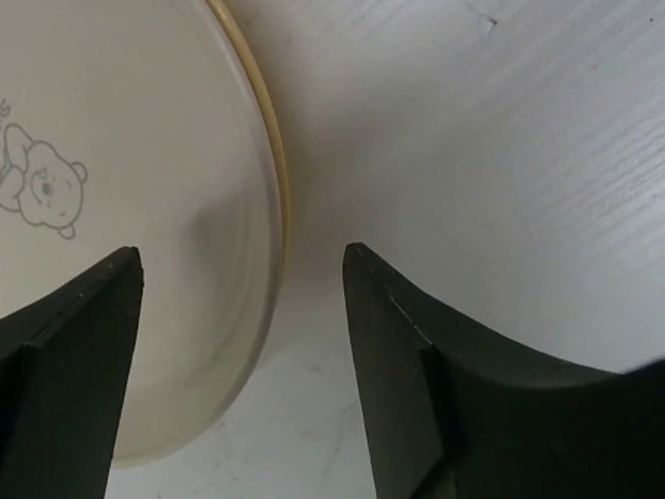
[INFO] sideways offset of the cream plate near (28,101) from fingertips: Left 2.6 in
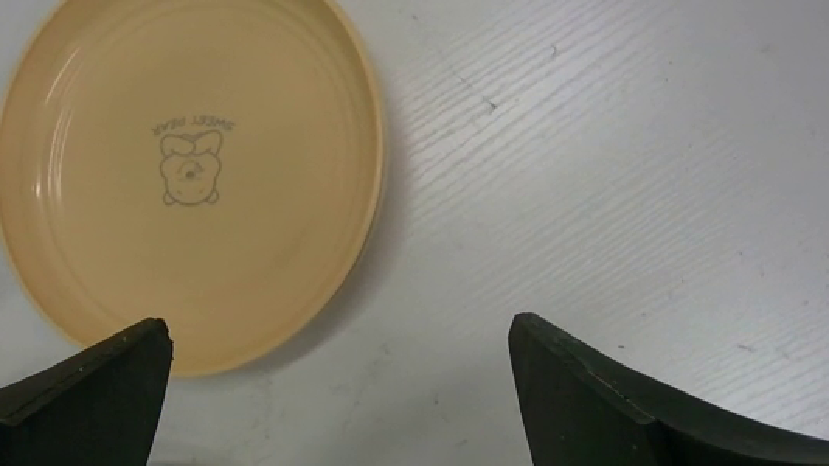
[INFO] sideways offset of the tan plate near (190,145) from fingertips: Left 3.0 in
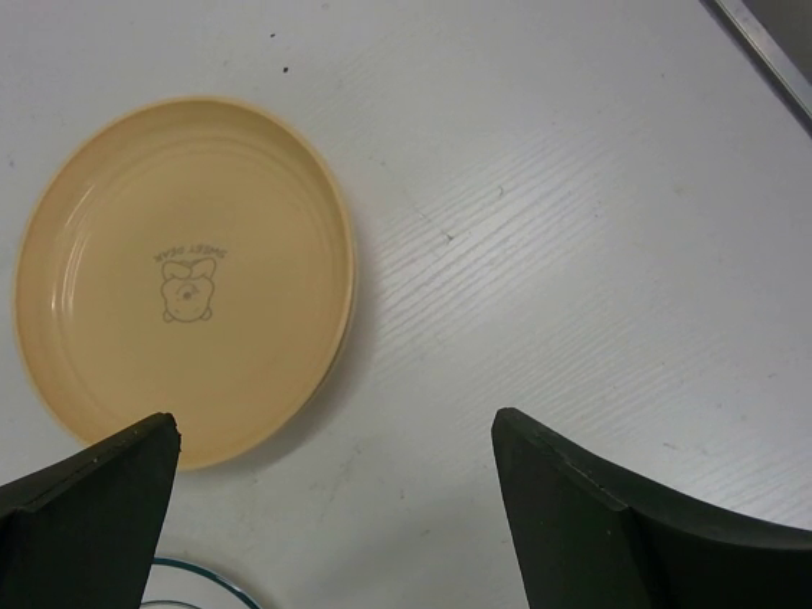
[INFO] sideways offset of the tan plate near (186,274) from fingertips: Left 3.4 in
